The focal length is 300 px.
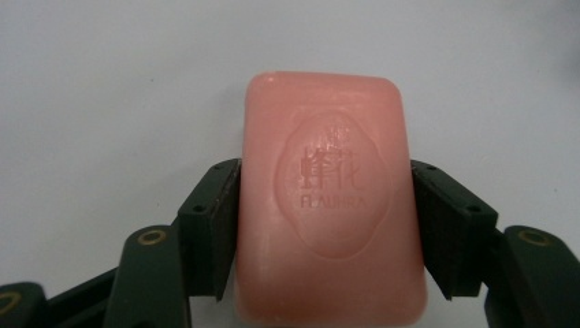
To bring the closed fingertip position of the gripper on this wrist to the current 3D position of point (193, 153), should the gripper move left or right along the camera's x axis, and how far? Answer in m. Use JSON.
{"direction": "left", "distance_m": 0.046}

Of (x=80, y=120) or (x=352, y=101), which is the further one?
(x=80, y=120)

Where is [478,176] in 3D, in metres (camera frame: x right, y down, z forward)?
(0.076, 0.005, 0.119)

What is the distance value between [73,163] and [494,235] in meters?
0.133

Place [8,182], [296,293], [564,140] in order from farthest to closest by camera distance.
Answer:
[564,140] → [8,182] → [296,293]

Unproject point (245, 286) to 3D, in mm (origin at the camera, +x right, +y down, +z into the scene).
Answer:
(-11, 30, 72)

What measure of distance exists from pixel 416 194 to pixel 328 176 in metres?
0.027

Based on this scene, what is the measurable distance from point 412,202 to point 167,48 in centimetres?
11.5

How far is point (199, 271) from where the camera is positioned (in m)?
0.068

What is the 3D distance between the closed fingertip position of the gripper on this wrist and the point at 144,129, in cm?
6.9

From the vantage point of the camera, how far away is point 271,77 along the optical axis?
85 mm

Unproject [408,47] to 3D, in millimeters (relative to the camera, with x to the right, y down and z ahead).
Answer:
(55, -55, 138)

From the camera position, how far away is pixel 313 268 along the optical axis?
0.071 m

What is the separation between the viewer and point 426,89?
131 mm

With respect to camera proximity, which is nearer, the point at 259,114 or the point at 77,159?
the point at 259,114

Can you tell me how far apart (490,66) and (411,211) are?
0.339 ft

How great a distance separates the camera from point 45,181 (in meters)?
0.106

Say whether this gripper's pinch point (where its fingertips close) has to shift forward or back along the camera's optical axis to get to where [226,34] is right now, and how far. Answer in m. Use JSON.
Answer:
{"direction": "forward", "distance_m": 0.018}

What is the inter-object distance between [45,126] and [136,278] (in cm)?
9.6

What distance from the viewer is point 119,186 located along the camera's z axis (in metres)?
0.107

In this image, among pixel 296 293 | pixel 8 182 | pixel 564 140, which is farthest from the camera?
pixel 564 140

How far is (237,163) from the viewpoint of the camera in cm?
9.0

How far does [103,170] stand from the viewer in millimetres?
109

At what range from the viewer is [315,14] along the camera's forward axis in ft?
0.457

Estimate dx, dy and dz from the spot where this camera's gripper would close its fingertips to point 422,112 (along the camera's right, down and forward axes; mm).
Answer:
(47, -30, 13)

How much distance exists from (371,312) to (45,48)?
0.156 metres

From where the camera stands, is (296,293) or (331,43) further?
(331,43)
